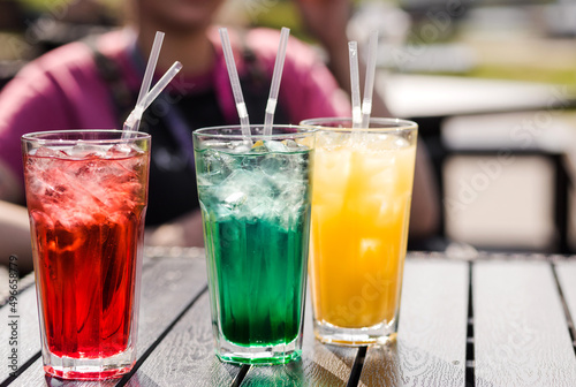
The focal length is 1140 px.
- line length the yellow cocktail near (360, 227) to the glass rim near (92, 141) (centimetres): 18.9
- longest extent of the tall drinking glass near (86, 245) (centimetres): 15.4
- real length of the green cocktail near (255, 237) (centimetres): 15.1
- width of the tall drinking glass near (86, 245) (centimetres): 6.6
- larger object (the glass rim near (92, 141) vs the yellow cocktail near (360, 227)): yellow cocktail
